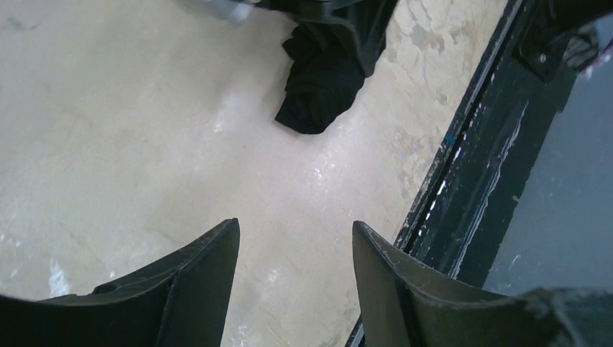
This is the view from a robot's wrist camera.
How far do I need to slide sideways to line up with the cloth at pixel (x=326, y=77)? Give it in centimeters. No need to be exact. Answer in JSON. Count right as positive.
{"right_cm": 2}
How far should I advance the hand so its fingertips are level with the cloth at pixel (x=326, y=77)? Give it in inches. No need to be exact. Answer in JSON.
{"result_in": 6}
